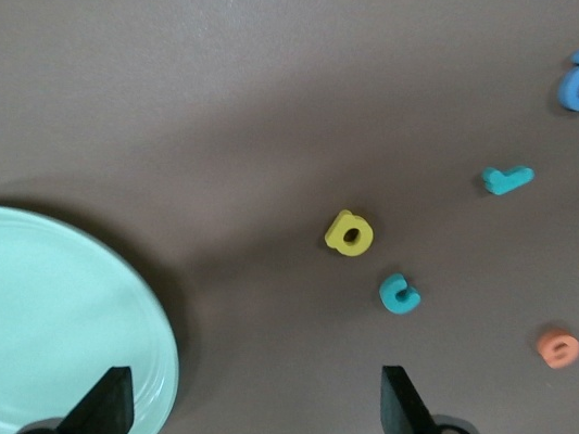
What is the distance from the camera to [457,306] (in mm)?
282

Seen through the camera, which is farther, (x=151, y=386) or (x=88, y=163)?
(x=151, y=386)

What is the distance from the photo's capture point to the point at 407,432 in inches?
4.56

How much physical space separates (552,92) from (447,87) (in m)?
0.062

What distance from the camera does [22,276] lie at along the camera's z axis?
24.8cm

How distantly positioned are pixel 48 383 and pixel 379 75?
11.16 inches

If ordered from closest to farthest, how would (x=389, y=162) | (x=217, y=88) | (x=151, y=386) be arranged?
(x=217, y=88) < (x=389, y=162) < (x=151, y=386)

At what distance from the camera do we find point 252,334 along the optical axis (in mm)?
278

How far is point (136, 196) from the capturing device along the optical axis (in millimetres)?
242

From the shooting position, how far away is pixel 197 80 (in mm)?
225

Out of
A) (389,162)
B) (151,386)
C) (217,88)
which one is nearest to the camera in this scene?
(217,88)

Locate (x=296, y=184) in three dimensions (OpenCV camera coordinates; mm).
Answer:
(4, -19, 247)

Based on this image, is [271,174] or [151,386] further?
[151,386]

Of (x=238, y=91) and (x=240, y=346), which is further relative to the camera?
(x=240, y=346)

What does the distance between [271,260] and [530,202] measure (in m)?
0.165

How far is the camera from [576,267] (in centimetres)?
27.8

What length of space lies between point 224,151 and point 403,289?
14.0 cm

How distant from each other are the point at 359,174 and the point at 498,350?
16.7 cm

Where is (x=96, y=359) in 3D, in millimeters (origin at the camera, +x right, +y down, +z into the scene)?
(-125, 92, 269)

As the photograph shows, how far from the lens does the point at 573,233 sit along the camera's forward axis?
0.270 meters

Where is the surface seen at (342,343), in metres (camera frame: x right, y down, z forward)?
(0.036, 0.086, 0.285)

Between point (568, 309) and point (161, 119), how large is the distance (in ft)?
0.960

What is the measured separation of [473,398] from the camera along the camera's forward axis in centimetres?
30.8
